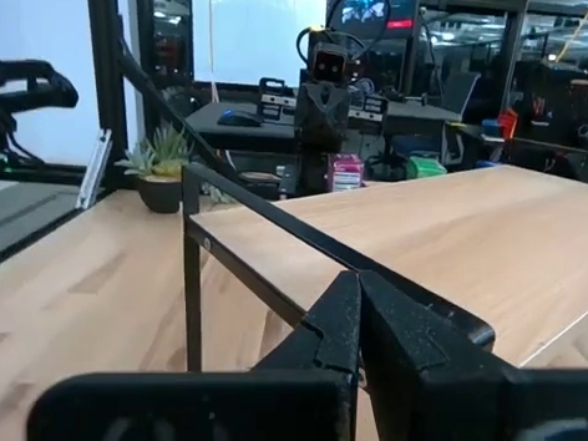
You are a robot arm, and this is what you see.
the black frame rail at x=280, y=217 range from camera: 17 cm
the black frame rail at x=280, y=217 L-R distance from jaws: Left by 3 cm
